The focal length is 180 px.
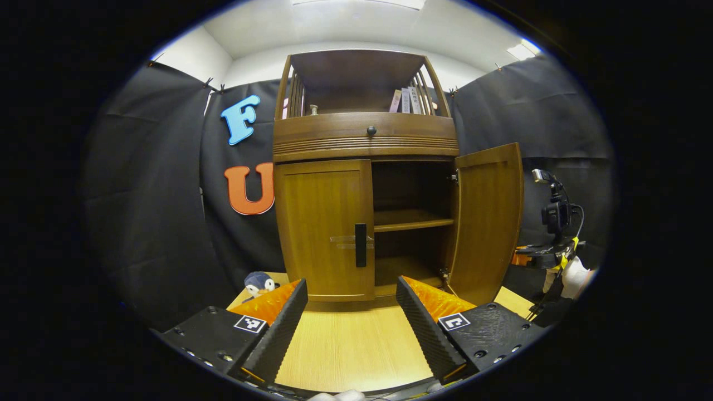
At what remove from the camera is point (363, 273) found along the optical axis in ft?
1.637

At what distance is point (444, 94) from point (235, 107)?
105.1cm

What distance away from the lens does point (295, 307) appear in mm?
104

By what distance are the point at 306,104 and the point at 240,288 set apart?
4.060 feet

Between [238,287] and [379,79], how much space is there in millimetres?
1481

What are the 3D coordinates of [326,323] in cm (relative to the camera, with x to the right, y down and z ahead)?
(-9.9, 47.7, 48.2)

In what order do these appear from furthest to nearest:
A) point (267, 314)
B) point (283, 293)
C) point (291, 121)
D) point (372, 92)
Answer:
point (372, 92)
point (291, 121)
point (283, 293)
point (267, 314)

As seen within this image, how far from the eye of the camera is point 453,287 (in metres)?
0.469

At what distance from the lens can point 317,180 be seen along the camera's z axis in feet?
1.498

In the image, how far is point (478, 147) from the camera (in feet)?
3.013

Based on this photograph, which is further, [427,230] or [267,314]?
[427,230]

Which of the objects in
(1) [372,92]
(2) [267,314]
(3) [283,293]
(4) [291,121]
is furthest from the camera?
(1) [372,92]

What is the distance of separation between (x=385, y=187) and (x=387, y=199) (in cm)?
6.1

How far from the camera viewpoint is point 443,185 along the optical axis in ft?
1.871

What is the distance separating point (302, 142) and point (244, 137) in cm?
59.2

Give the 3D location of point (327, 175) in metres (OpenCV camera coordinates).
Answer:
(-0.070, -0.082, 0.457)

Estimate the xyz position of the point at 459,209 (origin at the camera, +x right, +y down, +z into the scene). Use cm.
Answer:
(31.8, 2.2, 47.4)

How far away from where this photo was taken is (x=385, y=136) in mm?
451

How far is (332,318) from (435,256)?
1.594ft

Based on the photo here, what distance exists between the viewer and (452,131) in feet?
1.499

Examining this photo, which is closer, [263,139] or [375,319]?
[375,319]

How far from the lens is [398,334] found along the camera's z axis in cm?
39.9

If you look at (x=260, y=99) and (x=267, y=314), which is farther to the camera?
(x=260, y=99)
